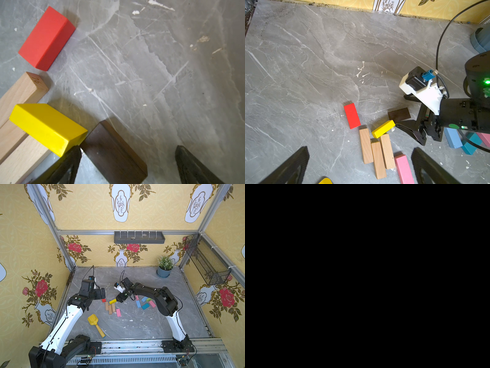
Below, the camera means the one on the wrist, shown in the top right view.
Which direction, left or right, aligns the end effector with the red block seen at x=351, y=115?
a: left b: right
a
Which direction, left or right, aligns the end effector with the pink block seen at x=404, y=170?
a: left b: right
b
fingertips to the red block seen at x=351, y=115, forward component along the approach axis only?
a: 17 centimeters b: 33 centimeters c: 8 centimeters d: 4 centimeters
a
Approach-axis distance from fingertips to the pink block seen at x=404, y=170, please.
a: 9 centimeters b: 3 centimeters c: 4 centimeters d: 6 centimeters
a
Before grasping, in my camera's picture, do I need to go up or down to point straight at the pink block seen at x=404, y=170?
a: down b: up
a
